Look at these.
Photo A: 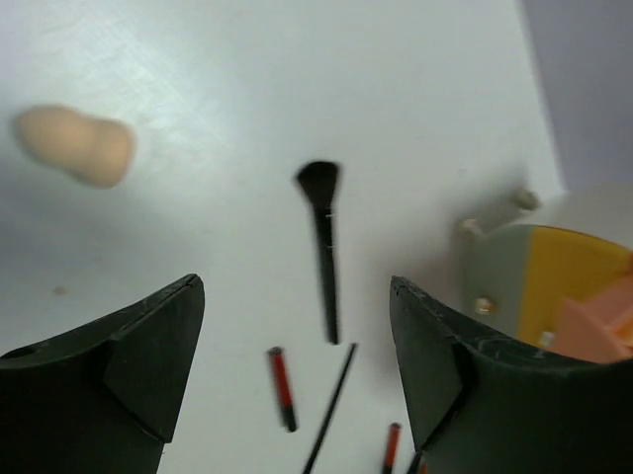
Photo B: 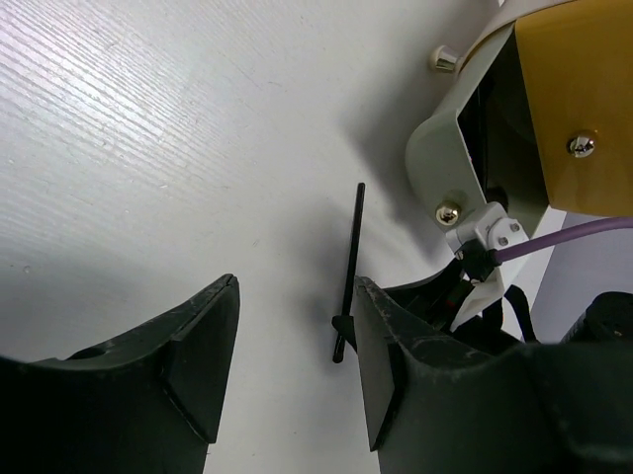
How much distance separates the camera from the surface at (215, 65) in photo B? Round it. about 10 inches
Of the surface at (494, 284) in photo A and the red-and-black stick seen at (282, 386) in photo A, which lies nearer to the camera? the red-and-black stick seen at (282, 386) in photo A
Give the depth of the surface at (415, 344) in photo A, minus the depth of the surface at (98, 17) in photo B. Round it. -4 inches
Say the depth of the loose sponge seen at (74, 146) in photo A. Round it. about 8 inches
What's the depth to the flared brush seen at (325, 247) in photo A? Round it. about 14 inches
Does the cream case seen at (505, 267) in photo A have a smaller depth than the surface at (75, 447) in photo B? nope
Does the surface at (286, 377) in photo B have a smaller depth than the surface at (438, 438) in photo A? nope
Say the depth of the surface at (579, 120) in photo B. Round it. about 13 inches
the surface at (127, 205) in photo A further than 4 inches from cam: yep
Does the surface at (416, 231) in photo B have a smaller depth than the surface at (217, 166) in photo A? nope
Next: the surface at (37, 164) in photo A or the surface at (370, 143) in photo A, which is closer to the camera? the surface at (37, 164) in photo A
